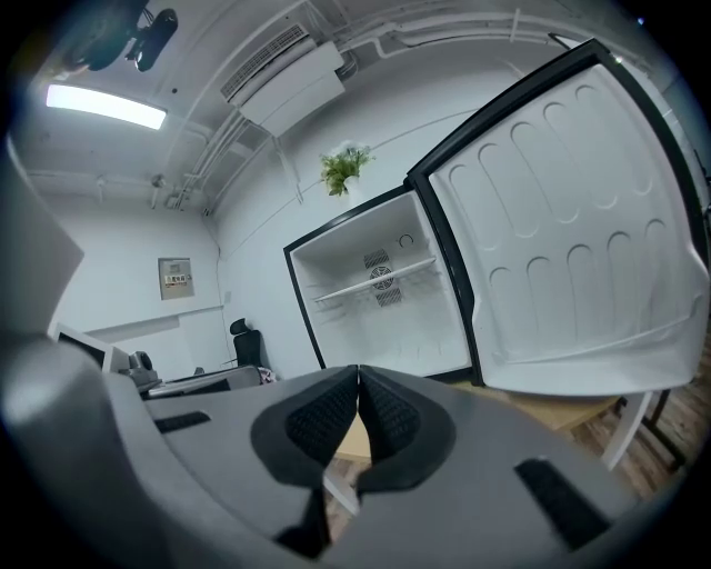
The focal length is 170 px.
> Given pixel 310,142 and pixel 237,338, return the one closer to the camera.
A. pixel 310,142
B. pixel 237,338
A
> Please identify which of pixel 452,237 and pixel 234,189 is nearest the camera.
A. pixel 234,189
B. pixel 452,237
B
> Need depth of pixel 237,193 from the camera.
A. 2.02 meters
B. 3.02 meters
A
